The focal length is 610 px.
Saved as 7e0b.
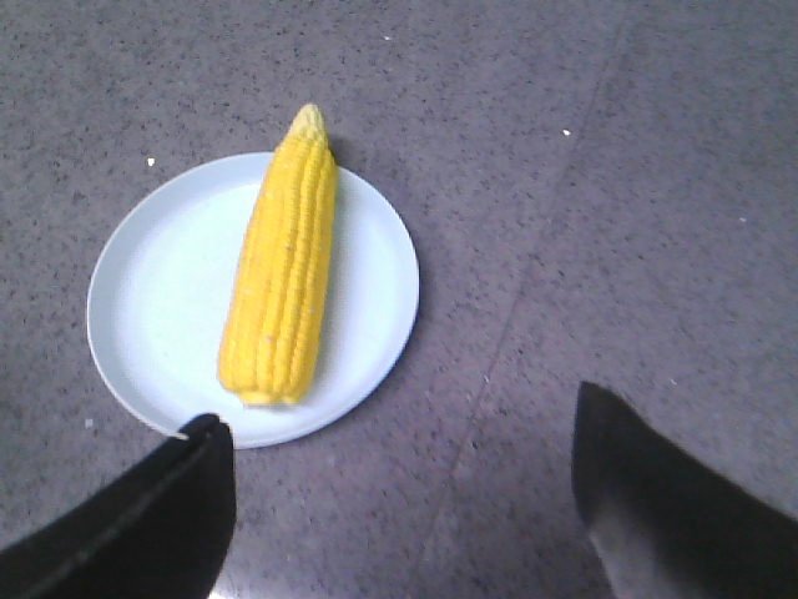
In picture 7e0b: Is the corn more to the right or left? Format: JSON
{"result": "left"}
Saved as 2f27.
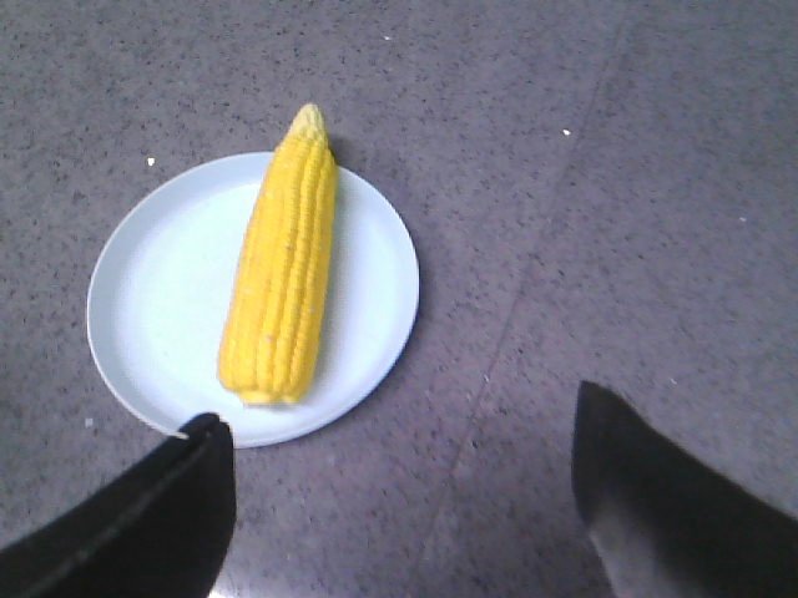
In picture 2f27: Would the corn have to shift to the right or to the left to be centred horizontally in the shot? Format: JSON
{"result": "right"}
